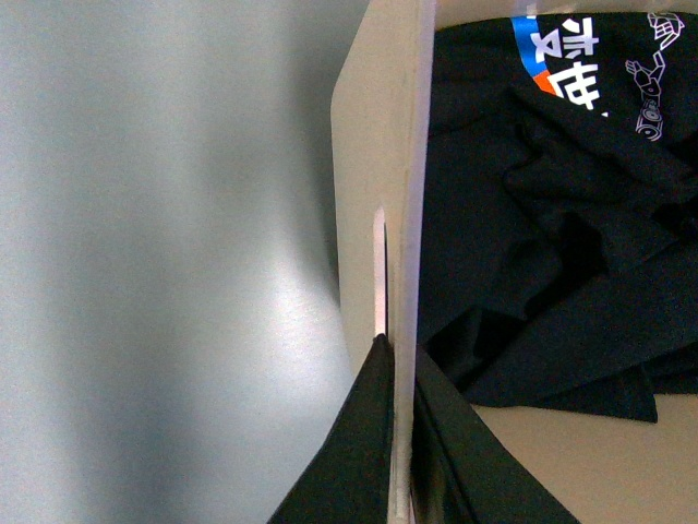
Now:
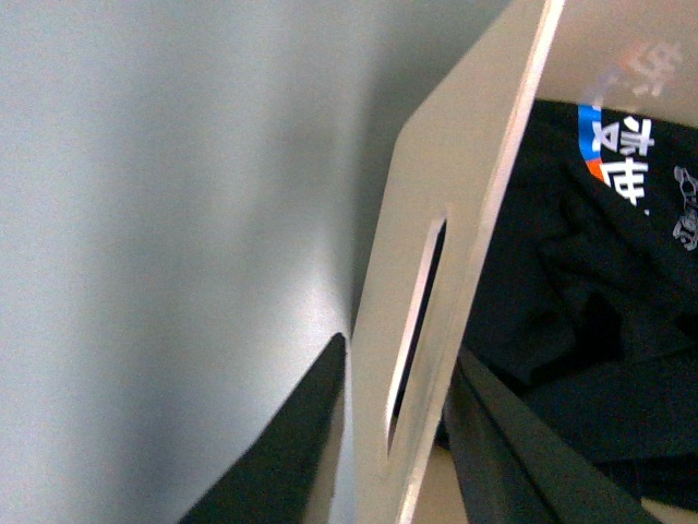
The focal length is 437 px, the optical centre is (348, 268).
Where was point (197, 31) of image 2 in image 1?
[87, 55]
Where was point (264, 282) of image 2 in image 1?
[209, 271]
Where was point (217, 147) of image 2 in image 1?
[134, 159]
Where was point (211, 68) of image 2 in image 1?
[108, 87]
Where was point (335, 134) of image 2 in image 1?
[239, 122]
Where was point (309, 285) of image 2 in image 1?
[250, 264]
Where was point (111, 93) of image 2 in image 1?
[20, 130]
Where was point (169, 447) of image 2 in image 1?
[160, 442]
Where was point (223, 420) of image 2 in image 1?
[204, 406]
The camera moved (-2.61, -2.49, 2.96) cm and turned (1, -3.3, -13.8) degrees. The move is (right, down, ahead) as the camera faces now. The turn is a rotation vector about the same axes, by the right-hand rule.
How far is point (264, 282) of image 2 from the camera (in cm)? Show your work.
Match in image 1: (209, 271)
Lens distortion: small
Corrected for the turn = (209, 271) rotated by (-1, 3.3, 13.8) degrees = (238, 249)
Disparity in y = 249 - 282 = -33 px
Pixels from centre = 249 - 268 = -19 px
Depth = (focal length * move down - pixels from centre * move ahead) / disparity = (437 * (-2.49) - (-19) * 2.96) / (-33) = (-1088.13 - (-56.24)) / (-33) = -1031.89 / (-33) = 31.3 cm
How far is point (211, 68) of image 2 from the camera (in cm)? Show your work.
Match in image 1: (108, 87)
Lens distortion: small
Corrected for the turn = (108, 87) rotated by (-1, 3.3, 13.8) degrees = (188, 53)
Disparity in x = 188 - 211 = -23 px
Pixels from centre = 188 - 348 = -160 px
Depth = (focal length * move right - pixels from centre * move ahead) / disparity = (437 * (-2.61) - (-160) * 2.96) / (-23) = (-1140.57 - (-473.6)) / (-23) = -666.97 / (-23) = 29.0 cm
